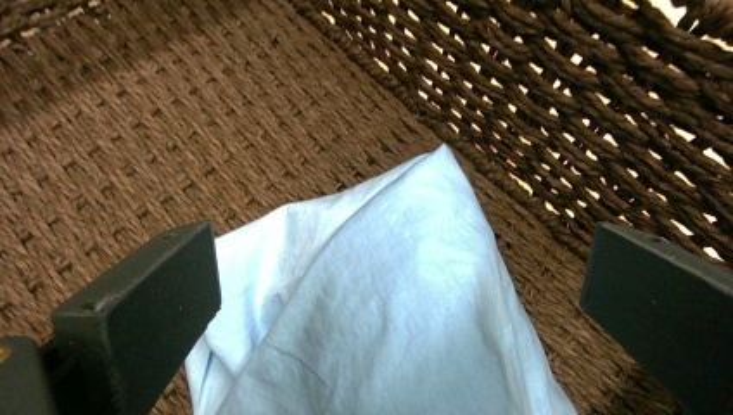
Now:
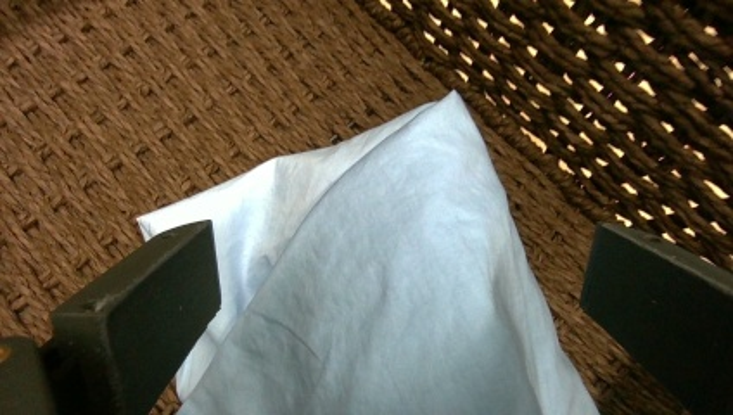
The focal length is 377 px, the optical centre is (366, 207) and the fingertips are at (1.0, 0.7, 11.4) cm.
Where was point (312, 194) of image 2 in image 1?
[319, 238]
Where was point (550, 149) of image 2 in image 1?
[536, 192]
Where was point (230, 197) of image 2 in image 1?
[245, 241]
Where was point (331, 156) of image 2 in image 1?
[336, 203]
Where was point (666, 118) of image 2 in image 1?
[630, 165]
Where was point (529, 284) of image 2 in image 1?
[519, 317]
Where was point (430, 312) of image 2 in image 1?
[425, 340]
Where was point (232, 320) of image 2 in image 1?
[248, 353]
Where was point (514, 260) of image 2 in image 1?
[502, 294]
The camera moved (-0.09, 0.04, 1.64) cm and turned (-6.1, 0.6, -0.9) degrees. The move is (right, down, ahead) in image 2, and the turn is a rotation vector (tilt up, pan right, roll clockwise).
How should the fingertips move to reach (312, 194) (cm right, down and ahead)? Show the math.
Match in image 1: (319, 238)
Lens distortion: small
Corrected for the turn = (319, 238) rotated by (6.1, -0.6, 0.9) degrees = (315, 197)
Shift in x = 315 - 312 = 3 px, too small to triangulate
Estimated depth ≈ 14.1 cm
Right of the camera = (x - centre x) · depth / focal length = (312 - 366) · 14.1 / 377 = -2.0 cm
Down from the camera = (y - centre y) · depth / focal length = (194 - 207) · 14.1 / 377 = -0.5 cm
Offset = (right, down, depth) - fingertips = (-2.0, -0.5, 14.1) - (1.0, 0.7, 11.4) = (-3.0, -1.2, 2.7) cm
If I closed now, would that point be between the fingertips? no
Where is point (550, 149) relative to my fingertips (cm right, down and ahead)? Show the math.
Match in image 1: (536, 192)
Lens distortion: small
Corrected for the turn = (536, 192) rotated by (6.1, -0.6, 0.9) degrees = (533, 154)
Shift in x = 533 - 550 = -17 px
Pixels from centre = 533 - 366 = 167 px
Depth = (focal length · move right - pixels from centre · move ahead) / shift = (377 · (-0.09) - 167 · 1.64) / (-17) = (-33.93 - 273.88) / (-17) = -307.81 / (-17) = 18.1 cm
Right of the camera = (x - centre x) · depth / focal length = (550 - 366) · 18.1 / 377 = 8.8 cm
Down from the camera = (y - centre y) · depth / focal length = (149 - 207) · 18.1 / 377 = -2.8 cm
Offset = (right, down, depth) - fingertips = (8.8, -2.8, 18.1) - (1.0, 0.7, 11.4) = (7.8, -3.5, 6.7) cm
If I closed now, would that point be between the fingertips? no
